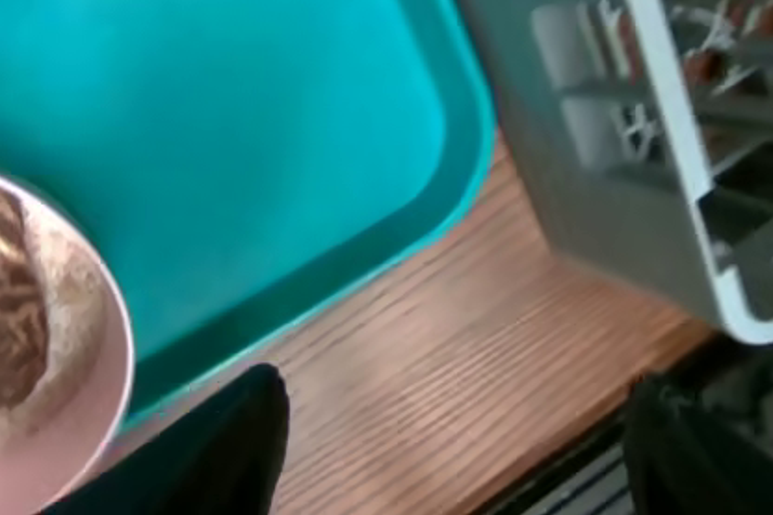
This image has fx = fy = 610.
Which side of the image, right or left, is farther from the pale pink bowl at (34, 473)? Answer: right
Measuring x from the photo's centre, increasing to the right, is the pale pink bowl at (34, 473)'s horizontal error negative or positive? Answer: negative
